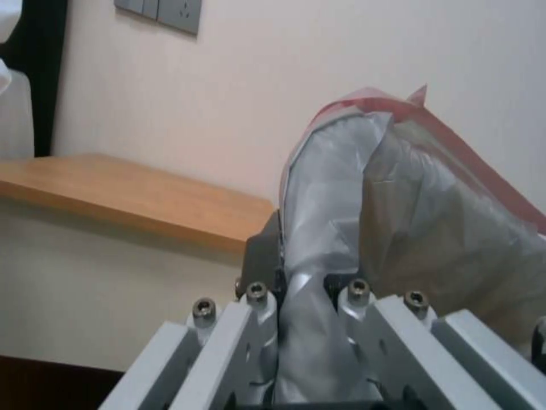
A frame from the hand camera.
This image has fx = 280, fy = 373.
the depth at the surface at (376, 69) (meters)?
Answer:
Close to 0.635 m.
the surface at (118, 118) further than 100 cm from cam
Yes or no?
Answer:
No.
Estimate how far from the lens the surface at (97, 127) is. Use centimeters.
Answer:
Approximately 59.6 cm.
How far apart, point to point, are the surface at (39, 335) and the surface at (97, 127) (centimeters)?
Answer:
Roughly 36.8 cm.
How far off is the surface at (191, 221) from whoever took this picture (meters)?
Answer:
About 0.335 m from the camera.
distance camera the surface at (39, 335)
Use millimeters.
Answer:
The surface at (39, 335) sits about 338 mm away.
